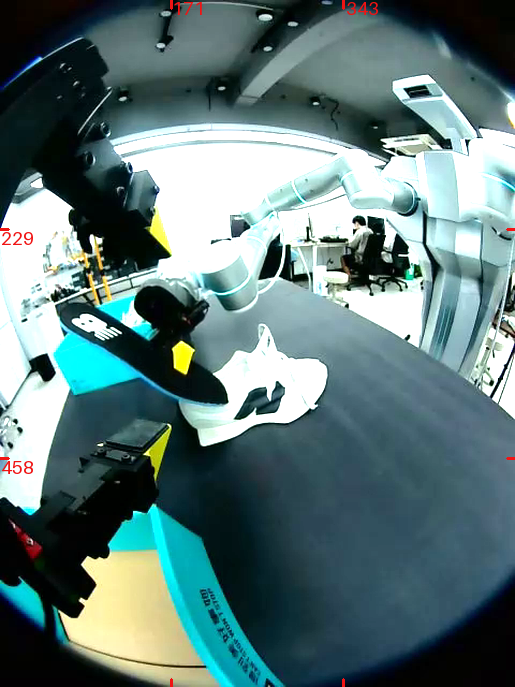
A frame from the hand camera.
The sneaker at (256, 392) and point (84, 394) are forty-nine centimetres apart.
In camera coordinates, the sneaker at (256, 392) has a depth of thirty-six centimetres.
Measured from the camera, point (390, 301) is two hundred ninety-four centimetres away.
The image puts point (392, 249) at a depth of three hundred eight centimetres.
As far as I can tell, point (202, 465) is thirty-two centimetres from the camera.
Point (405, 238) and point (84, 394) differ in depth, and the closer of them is point (84, 394).
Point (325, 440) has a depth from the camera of thirty-four centimetres.
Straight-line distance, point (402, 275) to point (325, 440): four hundred forty-six centimetres.
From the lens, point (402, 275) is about three hundred fifty-three centimetres away.
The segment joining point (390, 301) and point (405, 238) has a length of two hundred seventy-six centimetres.
